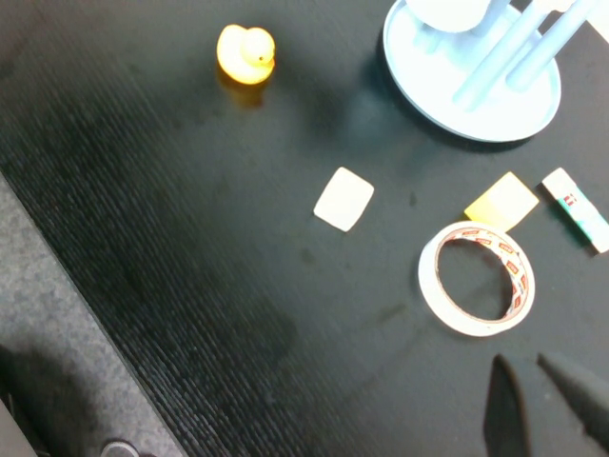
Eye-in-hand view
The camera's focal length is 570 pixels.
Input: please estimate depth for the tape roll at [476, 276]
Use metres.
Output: 0.486 metres.
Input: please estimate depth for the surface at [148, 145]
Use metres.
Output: 0.459 metres.
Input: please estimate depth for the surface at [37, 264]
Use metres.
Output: 1.029 metres.
